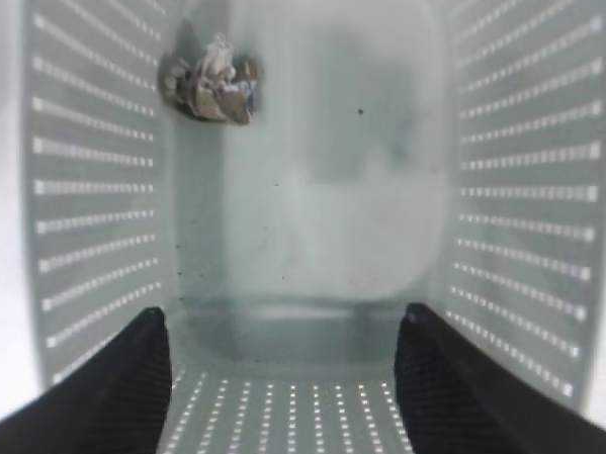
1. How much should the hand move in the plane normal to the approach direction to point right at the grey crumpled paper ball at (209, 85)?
left 2.6 cm and up 3.8 cm
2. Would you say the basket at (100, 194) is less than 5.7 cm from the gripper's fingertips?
no
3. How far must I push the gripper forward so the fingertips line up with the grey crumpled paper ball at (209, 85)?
10.7 cm
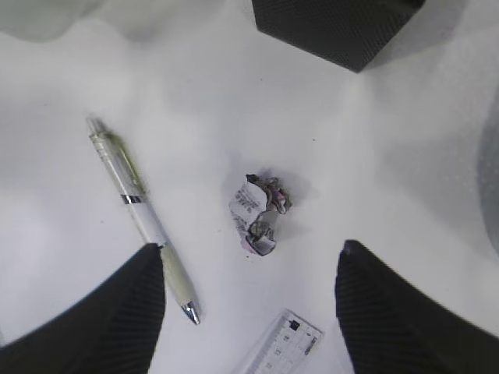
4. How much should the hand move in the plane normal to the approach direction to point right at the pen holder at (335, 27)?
right 4.4 cm and up 6.0 cm
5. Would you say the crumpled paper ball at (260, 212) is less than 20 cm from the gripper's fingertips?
yes
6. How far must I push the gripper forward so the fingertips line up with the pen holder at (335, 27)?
9.3 cm
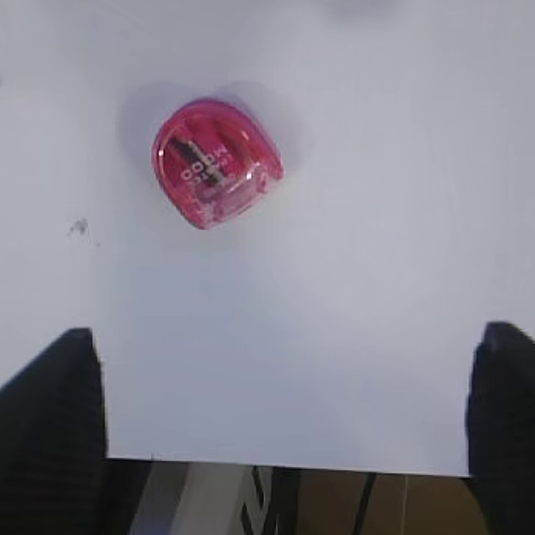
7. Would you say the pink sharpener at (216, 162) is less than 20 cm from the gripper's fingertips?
yes
